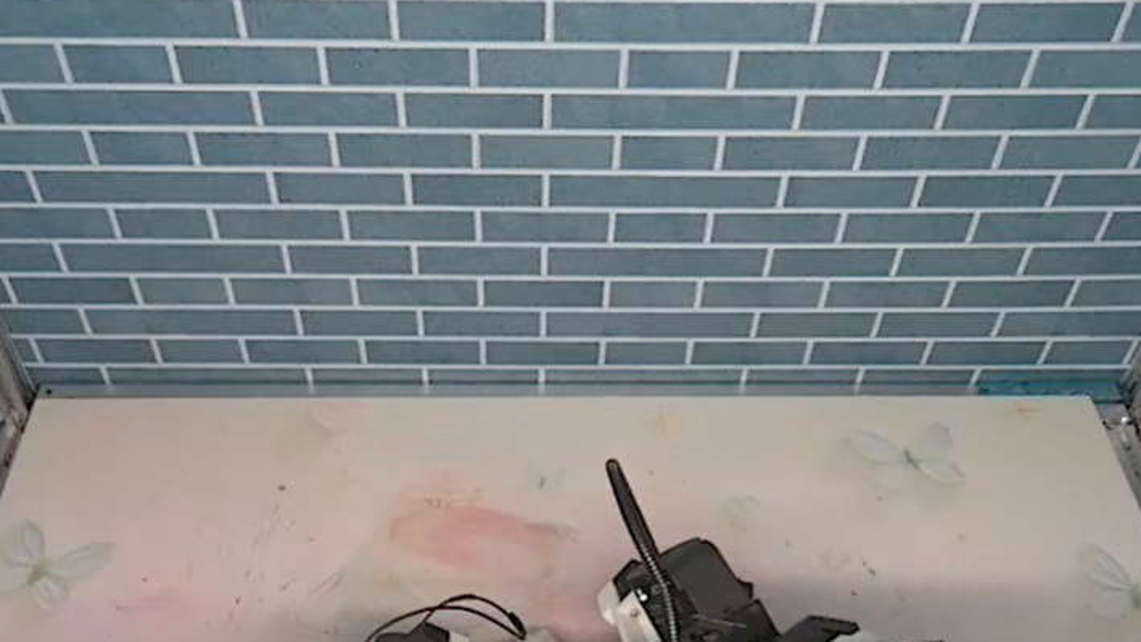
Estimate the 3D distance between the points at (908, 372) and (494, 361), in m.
0.44
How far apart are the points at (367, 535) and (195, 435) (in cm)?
23.5
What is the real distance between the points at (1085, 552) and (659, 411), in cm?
42.8
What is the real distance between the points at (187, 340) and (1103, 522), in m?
0.93
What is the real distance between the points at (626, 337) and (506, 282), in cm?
14.6
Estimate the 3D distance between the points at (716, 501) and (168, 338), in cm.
58.5
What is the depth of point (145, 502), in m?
1.14
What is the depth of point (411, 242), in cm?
112.7
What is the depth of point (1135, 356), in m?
1.25
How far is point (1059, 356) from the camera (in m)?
1.25
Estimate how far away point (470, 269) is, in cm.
114.6
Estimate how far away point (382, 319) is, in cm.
119.8
